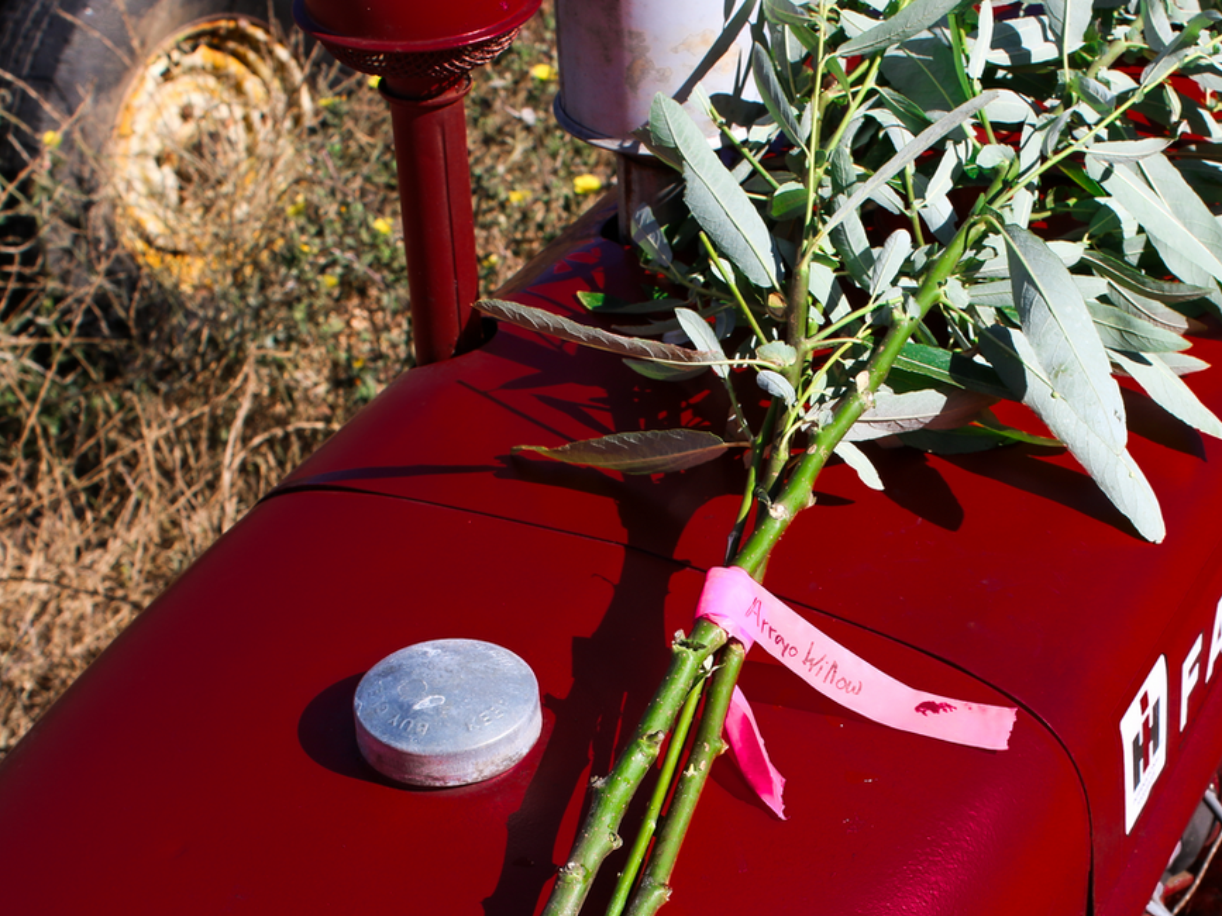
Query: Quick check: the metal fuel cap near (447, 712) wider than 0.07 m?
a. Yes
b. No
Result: a.
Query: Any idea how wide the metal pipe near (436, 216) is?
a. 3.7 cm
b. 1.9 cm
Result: a.
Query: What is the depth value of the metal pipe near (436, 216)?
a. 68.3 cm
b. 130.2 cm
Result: b.
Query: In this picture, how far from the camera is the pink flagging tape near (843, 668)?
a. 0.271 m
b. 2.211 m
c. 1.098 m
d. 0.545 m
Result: c.
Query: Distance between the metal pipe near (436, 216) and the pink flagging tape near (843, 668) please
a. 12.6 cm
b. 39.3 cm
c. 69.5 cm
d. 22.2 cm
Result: b.
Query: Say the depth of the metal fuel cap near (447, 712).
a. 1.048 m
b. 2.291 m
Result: a.
